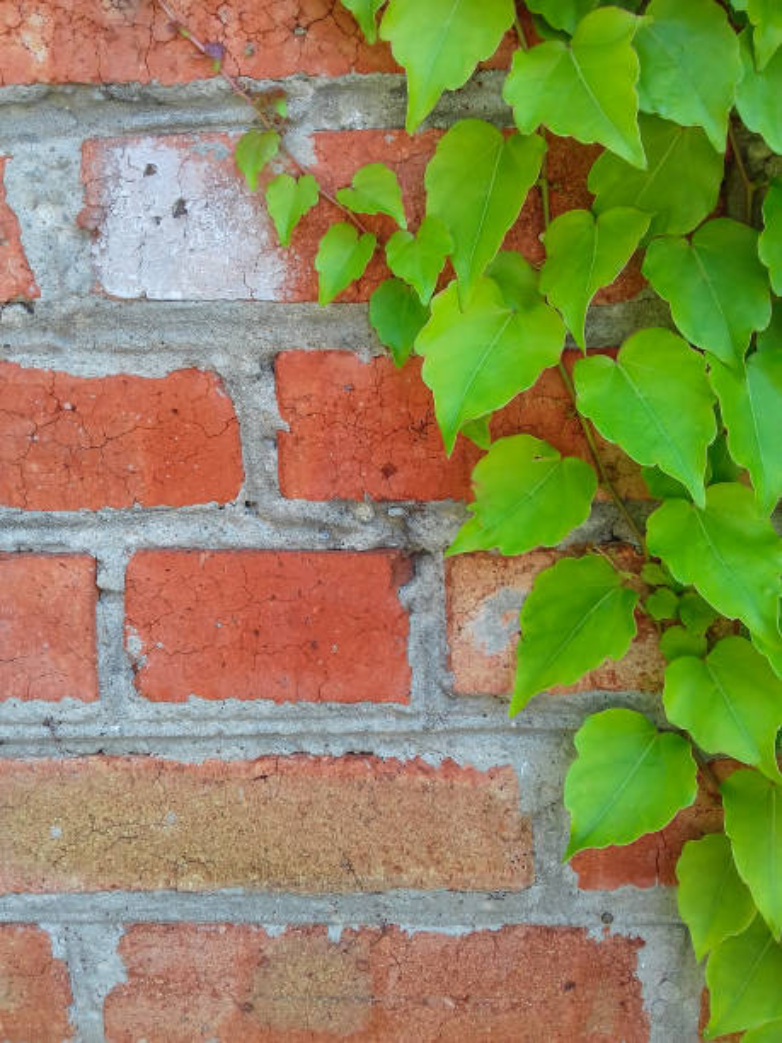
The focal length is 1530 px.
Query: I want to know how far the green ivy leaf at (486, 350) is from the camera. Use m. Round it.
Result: 0.64 m
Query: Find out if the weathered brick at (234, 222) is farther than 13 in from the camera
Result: yes
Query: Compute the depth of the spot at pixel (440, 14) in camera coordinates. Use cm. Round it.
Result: 62 cm
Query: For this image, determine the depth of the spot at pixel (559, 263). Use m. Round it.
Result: 0.65 m
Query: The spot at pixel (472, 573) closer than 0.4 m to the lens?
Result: no
